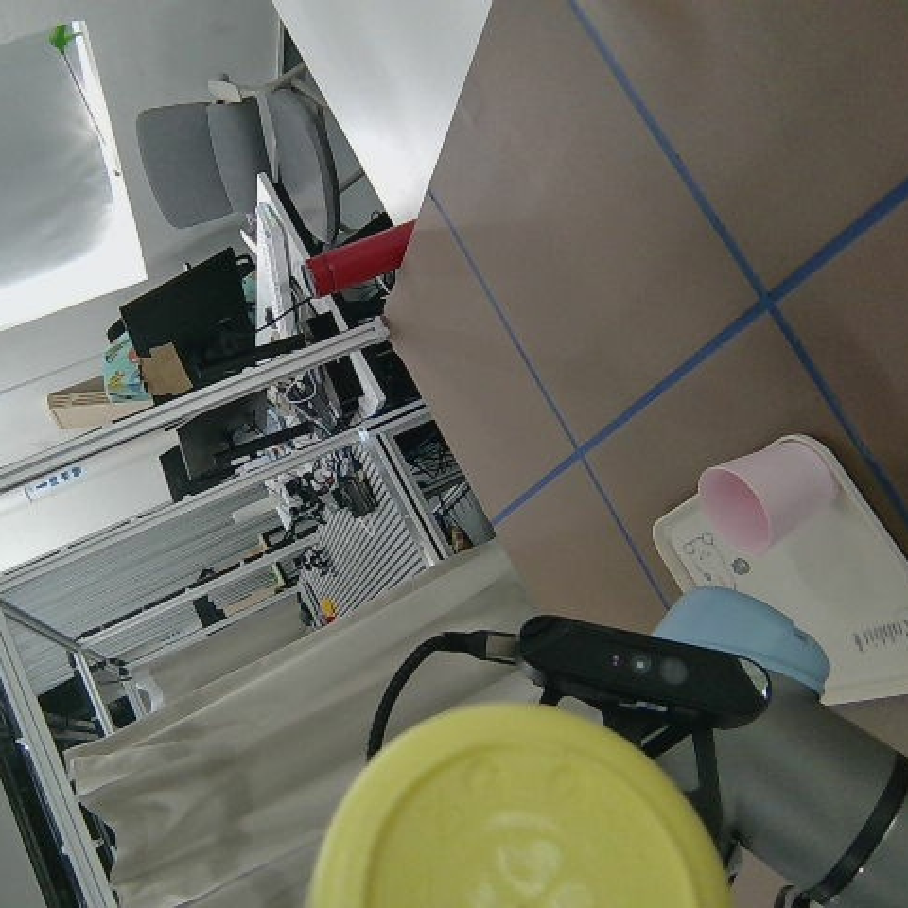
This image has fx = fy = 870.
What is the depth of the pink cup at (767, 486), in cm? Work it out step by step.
Physical size ≈ 9.7 cm
Edge pixels: (714, 526), (814, 452)
Size in the image = √((814 - 714)² + (526 - 452)²) = 124 px
Distance = focal length × physical size / size in the image = 870 × 9.7 / 124 = 68.1 cm
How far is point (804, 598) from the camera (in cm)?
78.8
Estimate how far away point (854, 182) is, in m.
0.573
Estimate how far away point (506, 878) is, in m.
0.150
